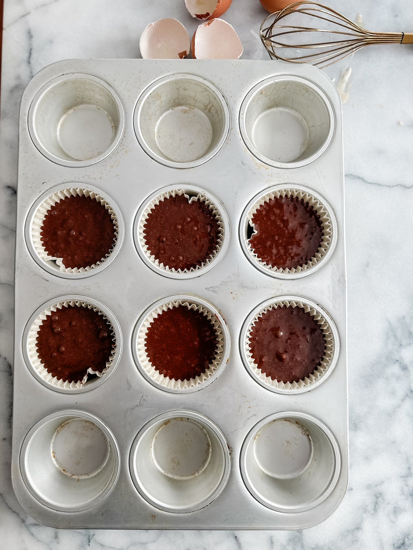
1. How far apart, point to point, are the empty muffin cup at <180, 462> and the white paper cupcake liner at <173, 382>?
I'd say 6.9 cm.
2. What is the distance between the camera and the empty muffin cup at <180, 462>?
Around 43.8 cm.
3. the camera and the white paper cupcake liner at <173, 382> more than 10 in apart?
yes
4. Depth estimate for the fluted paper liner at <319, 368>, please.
It's roughly 41.8 cm from the lens.
